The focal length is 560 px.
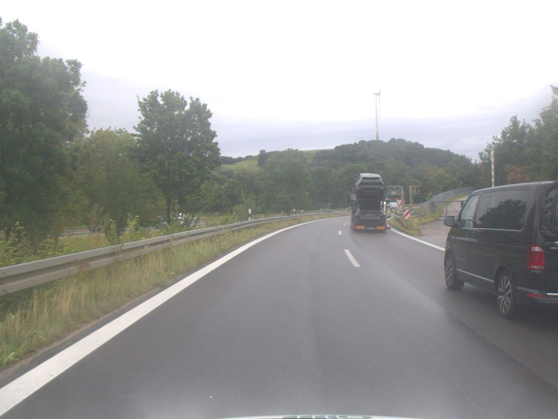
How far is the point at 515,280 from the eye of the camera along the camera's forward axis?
7.82m

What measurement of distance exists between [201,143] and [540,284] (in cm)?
3272

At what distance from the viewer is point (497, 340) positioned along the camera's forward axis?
6599mm

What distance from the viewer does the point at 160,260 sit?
495 inches

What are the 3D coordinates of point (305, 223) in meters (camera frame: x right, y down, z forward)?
(2.45, 1.26, 52.15)

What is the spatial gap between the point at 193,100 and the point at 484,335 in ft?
107

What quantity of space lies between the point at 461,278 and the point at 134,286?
5.88 m

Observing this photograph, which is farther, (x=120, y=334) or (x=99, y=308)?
(x=99, y=308)

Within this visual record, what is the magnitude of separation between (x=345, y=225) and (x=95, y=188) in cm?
3908

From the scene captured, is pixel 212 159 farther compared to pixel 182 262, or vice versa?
pixel 212 159

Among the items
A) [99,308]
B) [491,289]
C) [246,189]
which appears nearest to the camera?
[99,308]

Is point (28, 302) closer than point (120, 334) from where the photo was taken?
No

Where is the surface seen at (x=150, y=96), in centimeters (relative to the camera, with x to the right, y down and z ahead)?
(-860, -722, 3806)

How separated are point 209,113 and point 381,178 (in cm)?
1209

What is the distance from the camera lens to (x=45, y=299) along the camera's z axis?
23.6 feet

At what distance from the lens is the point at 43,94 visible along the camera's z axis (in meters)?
27.9

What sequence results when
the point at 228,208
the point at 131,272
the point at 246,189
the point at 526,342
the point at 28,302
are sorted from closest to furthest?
the point at 526,342, the point at 28,302, the point at 131,272, the point at 228,208, the point at 246,189

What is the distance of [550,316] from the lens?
658 centimetres

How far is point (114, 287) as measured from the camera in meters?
8.83

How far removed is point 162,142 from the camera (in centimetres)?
3627

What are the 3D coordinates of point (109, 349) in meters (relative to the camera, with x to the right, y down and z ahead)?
(-1.82, 1.43, 6.14)

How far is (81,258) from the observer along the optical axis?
342 inches

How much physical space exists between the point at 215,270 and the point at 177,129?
23700mm
